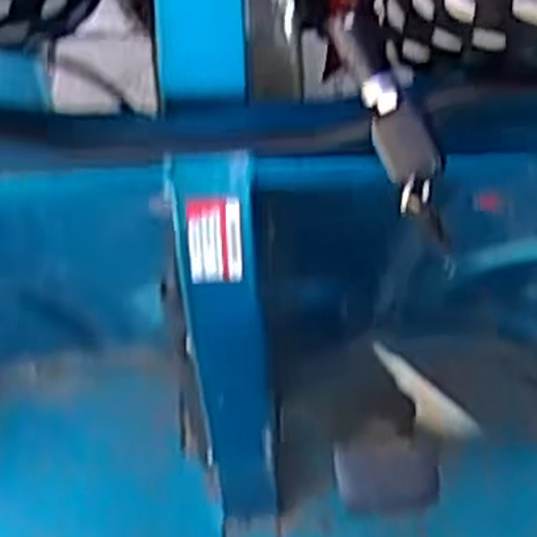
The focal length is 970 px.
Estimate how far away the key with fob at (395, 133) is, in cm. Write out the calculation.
Opposite edges: (347, 13), (447, 252)
Physical size ≈ 12.8 cm
Size in the image = √((447 − 347)² + (252 − 13)²) = 259 px
Distance from the camera = focal length × physical size ÷ size in the image = 970 × 12.8 ÷ 259 = 47.9 cm
